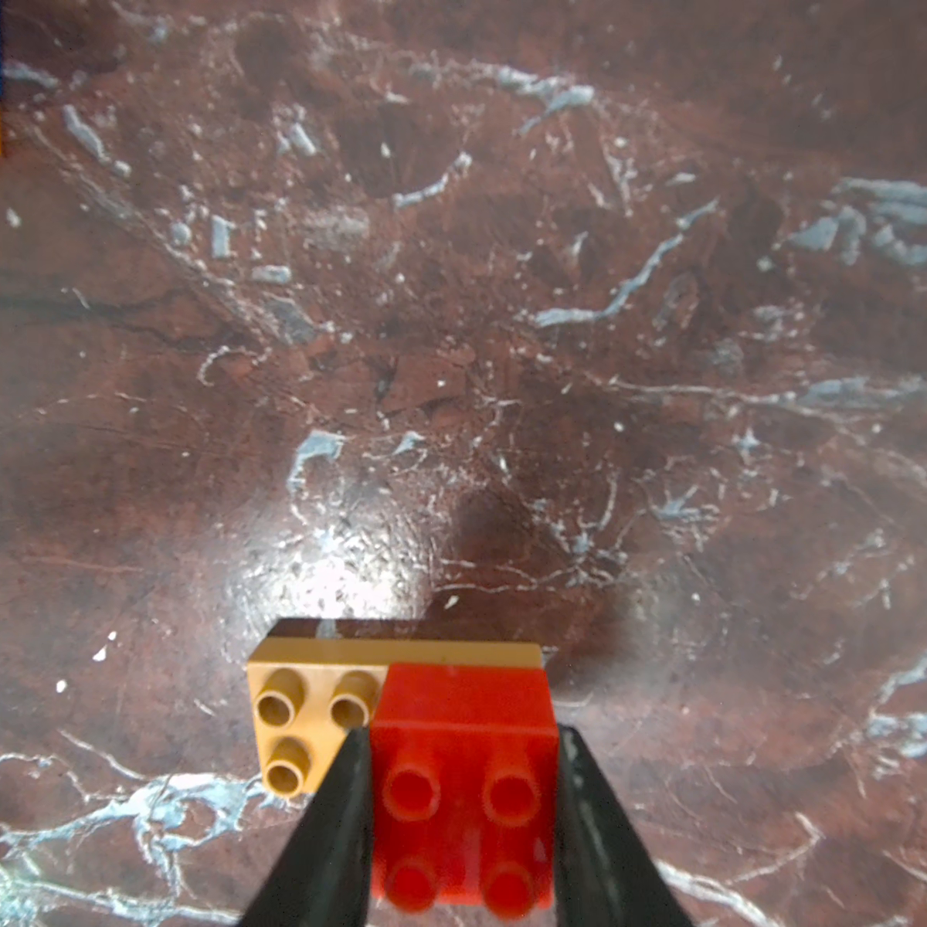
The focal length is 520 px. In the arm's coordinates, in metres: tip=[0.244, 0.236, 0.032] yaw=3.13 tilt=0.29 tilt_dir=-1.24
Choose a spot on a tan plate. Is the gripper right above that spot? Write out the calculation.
Tan plate: at (308, 713)
Spot straight below the gripper: (462, 752)
Error right in the image ≈ -0.035 m
Error up in the image ≈ -0.004 m
Image right, in the arm's axes = (cos(yaw), sin(yaw)) = (cos(3.13), sin(3.13)) = (-1.000, 0.012)
Image up, in the arm's axes = (-sin(yaw), cos(yaw)) = (-0.012, -1.000)
Move = error right × image right + error up × image up = -0.035 × (-1.000, 0.012) + (-0.004) × (-0.012, -1.000) = (0.035, 0.004) m
Goal = tip + move = (0.244, 0.236) + (0.035, 0.004) = (0.279, 0.240) m
Length of the move = √(0.035² + 0.004²) = 0.035 m
Lined up (within 0.02 m)? 0.035 ≥ 0.02, so no
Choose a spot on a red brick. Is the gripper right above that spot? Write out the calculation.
Red brick: at (463, 819)
Spot straight below the gripper: (462, 752)
Error right in the image ≈ 0.002 m
Error up in the image ≈ -0.003 m
Image right, in the arm's axes = (cos(yaw), sin(yaw)) = (cos(3.13), sin(3.13)) = (-1.000, 0.012)
Image up, in the arm's axes = (-sin(yaw), cos(yaw)) = (-0.012, -1.000)
Move = error right × image right + error up × image up = 0.002 × (-1.000, 0.012) + (-0.003) × (-0.012, -1.000) = (-0.002, 0.003) m
Goal = tip + move = (0.244, 0.236) + (-0.002, 0.003) = (0.242, 0.239) m
Length of the move = √((-0.002)² + 0.003²) = 0.004 m
Lined up (within 0.02 m)? 0.004 < 0.02, so yes
